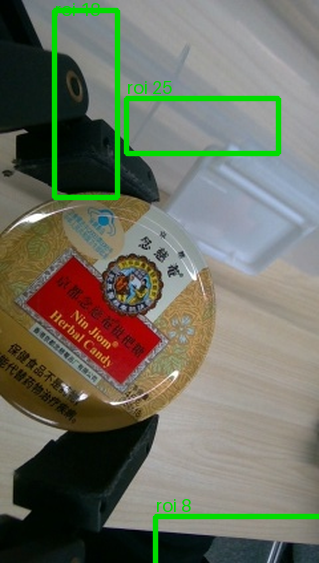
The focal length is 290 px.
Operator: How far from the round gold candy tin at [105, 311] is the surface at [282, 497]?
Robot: 11.8 inches
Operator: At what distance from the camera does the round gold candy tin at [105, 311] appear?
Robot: 3.1 inches
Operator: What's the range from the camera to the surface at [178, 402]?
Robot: 8.8 inches
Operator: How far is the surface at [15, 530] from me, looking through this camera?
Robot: 2.4 inches
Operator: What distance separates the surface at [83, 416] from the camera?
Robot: 3.1 inches
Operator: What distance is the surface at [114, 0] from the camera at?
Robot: 7.4 inches
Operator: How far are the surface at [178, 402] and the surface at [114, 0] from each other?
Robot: 11.2 inches
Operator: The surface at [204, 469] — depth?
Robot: 9.3 inches
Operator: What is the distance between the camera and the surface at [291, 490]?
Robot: 10.7 inches
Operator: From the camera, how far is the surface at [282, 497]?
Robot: 10.5 inches
